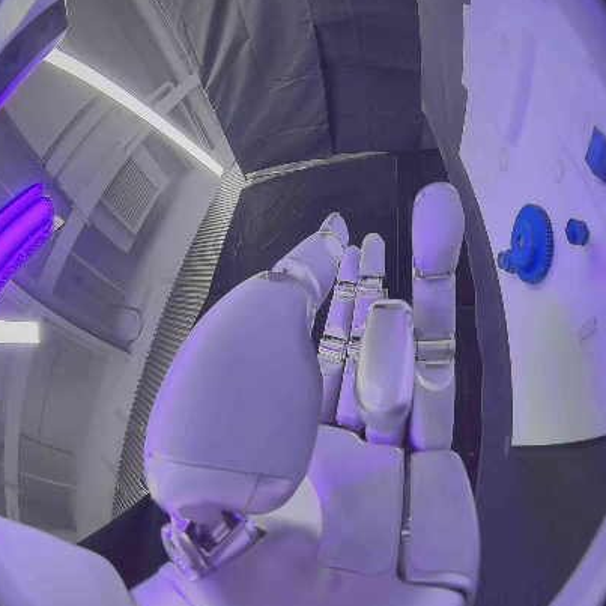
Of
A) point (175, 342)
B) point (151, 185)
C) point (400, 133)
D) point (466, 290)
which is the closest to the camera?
point (466, 290)

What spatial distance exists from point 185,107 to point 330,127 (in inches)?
70.64

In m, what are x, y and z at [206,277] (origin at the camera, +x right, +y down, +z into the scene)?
(-0.619, -0.133, 1.232)

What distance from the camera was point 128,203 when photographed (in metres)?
1.262

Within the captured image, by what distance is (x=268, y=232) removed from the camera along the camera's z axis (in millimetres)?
1105

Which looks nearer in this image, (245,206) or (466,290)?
(466,290)

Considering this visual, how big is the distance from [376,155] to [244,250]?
0.891 meters

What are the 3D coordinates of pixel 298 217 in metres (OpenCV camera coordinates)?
(-0.023, -0.368, 1.063)

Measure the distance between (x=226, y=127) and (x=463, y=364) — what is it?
5.180ft

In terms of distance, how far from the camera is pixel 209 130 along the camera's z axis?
77.51 inches

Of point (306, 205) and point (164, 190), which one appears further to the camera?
point (164, 190)

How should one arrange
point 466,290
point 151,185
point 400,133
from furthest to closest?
point 151,185
point 400,133
point 466,290

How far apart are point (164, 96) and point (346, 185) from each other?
163.9cm

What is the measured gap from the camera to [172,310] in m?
1.285

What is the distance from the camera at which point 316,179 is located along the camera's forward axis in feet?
3.720

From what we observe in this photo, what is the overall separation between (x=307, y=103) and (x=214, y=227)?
950mm

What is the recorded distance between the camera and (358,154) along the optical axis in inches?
43.20

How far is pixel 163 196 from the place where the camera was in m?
1.572

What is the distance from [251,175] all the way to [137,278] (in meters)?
1.173

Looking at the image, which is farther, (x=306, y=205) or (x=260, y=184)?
(x=260, y=184)

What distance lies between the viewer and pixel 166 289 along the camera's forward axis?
1472 mm

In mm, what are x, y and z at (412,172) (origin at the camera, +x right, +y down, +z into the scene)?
(578, -548, 909)

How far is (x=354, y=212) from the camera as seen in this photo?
36.99 inches
